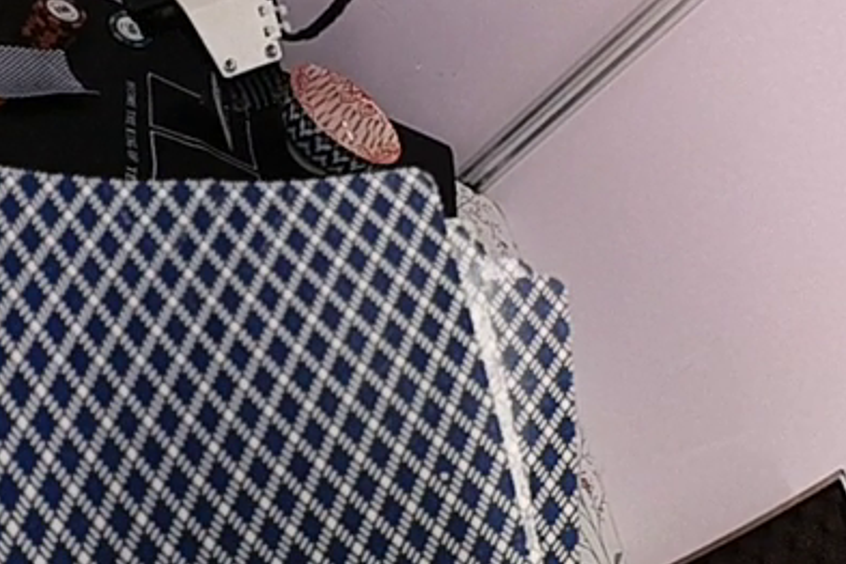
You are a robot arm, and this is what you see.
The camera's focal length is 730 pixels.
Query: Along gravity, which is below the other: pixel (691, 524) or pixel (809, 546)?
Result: pixel (691, 524)
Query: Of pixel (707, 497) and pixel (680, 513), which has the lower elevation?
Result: pixel (680, 513)
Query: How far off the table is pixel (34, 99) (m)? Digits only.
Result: 0.000
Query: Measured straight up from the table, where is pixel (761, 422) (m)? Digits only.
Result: 0.145
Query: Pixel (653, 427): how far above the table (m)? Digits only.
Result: 0.050
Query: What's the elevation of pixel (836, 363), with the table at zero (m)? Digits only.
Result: 0.225
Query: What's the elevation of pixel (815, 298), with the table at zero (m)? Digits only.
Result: 0.235
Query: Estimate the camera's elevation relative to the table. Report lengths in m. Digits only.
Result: 0.306
